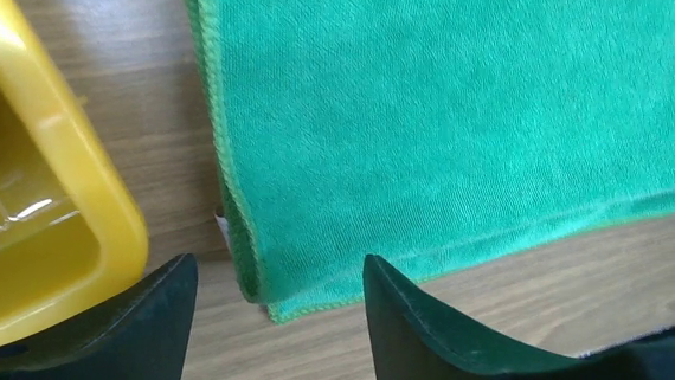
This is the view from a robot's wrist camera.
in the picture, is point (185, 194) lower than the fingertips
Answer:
no
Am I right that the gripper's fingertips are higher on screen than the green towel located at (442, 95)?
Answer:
no
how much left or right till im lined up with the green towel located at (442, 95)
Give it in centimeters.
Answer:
6 right
